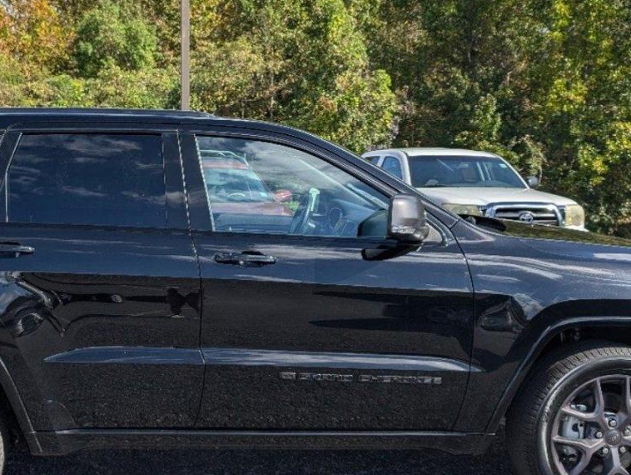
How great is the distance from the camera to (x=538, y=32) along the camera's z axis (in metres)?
21.9

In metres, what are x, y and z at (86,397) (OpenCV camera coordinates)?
(-0.90, 0.63, 3.24)

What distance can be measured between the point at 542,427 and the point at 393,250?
37.1 inches

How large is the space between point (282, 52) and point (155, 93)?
12.1ft

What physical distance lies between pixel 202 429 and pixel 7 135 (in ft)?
4.81

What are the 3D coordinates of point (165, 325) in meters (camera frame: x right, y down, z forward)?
(-0.59, 0.34, 3.28)

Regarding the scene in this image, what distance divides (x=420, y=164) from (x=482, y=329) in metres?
7.94

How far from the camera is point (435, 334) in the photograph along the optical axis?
11.4ft

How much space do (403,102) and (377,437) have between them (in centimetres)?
2322

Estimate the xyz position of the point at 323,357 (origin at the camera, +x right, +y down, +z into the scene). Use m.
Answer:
(0.03, 0.48, 3.37)

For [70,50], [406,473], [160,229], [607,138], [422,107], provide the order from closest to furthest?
[160,229] → [406,473] → [607,138] → [422,107] → [70,50]

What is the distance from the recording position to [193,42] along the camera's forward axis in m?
28.8

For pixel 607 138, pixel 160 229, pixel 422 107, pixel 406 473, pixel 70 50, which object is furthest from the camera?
pixel 70 50

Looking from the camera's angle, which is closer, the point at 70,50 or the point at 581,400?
the point at 581,400

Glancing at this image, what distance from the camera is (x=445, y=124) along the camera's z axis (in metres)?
24.8

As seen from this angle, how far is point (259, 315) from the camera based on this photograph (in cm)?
333

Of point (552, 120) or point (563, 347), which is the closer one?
point (563, 347)

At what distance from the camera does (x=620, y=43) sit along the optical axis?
810 inches

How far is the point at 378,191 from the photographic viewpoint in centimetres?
362

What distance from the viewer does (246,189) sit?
3562 mm

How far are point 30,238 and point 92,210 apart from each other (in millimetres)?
277

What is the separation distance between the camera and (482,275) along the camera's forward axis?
3.53m
